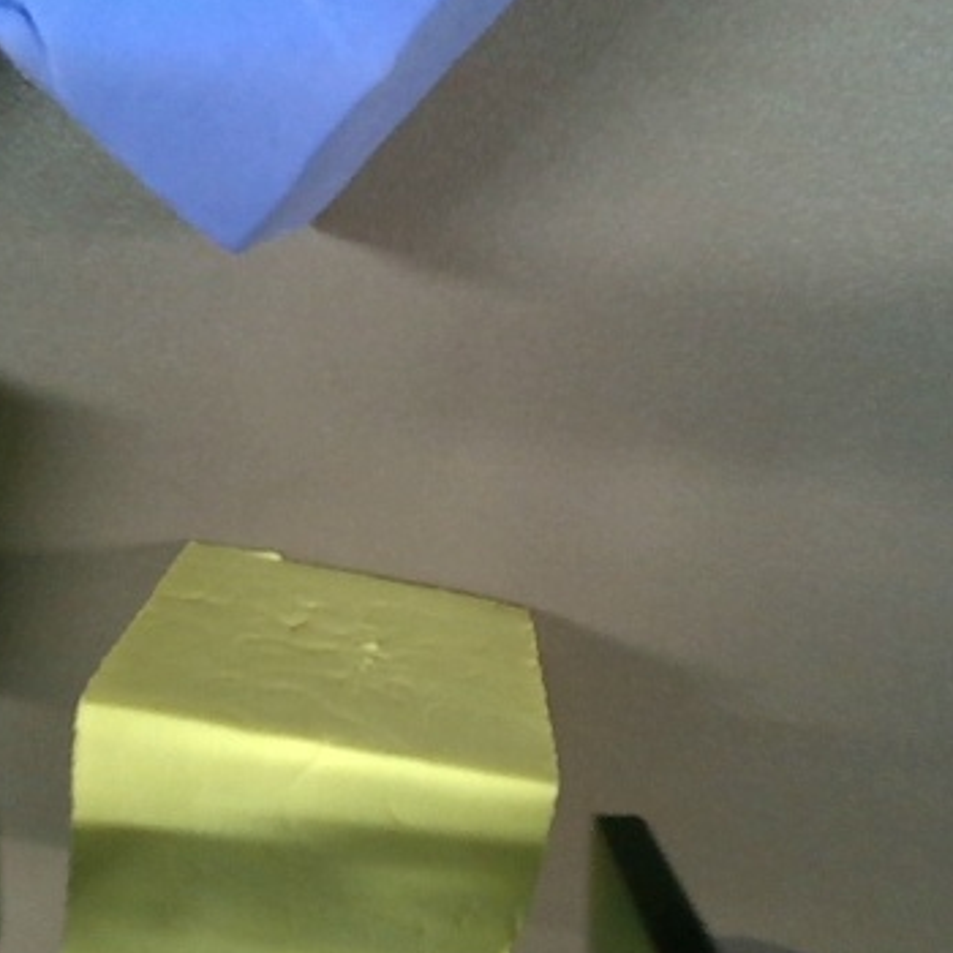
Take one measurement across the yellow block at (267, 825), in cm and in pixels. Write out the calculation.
Actual span ≈ 6.2 cm
Edge pixels: (70, 788), (536, 876)
Span in the image = √((536 - 70)² + (876 - 788)²) = 474 px
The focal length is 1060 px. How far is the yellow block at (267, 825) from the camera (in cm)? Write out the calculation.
Depth = focal length · actual span / span in the image = 1060 · 6.2 / 474 = 13.9 cm
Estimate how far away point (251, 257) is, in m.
0.176
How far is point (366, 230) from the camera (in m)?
0.173
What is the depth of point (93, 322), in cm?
18.2
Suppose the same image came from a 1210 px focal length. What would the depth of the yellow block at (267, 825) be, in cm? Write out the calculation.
Depth = focal length · actual span / span in the image = 1210 · 6.2 / 474 = 15.8 cm
